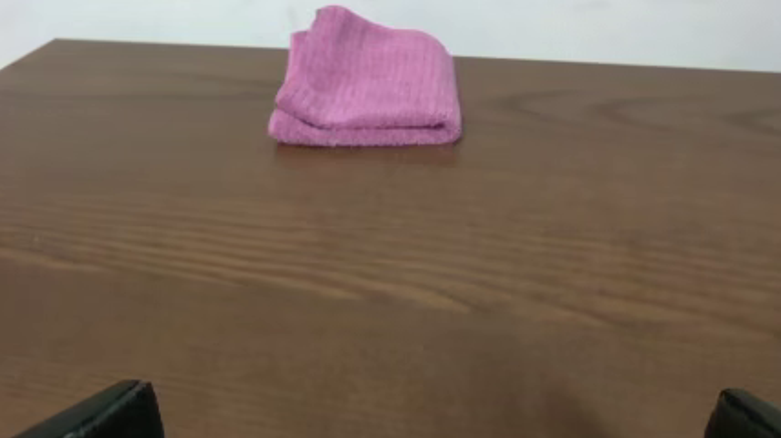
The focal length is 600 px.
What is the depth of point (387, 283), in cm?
34.6
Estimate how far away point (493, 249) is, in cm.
37.1
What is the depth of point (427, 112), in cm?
45.8
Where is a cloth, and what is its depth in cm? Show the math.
Location: (369, 88)
Edge pixels: (287, 75), (453, 75)
Size in pixels = 453 - 287 = 166 px
Actual size ≈ 13.5 cm
Depth = focal length · actual size / size in pixels = 600 · 13.5 / 166 = 48.8 cm
